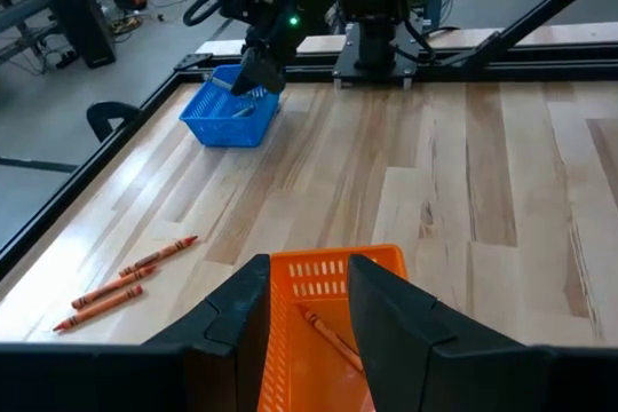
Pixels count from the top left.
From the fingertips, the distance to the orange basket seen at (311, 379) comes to 216 mm.
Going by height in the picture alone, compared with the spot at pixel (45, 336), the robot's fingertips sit higher.
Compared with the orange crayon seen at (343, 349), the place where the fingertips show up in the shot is higher.
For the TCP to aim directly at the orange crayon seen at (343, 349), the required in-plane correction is 42 mm right and 154 mm down.
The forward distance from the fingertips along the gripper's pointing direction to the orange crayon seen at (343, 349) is 147 mm.
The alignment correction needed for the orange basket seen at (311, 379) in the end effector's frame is 15 mm right and 171 mm down.
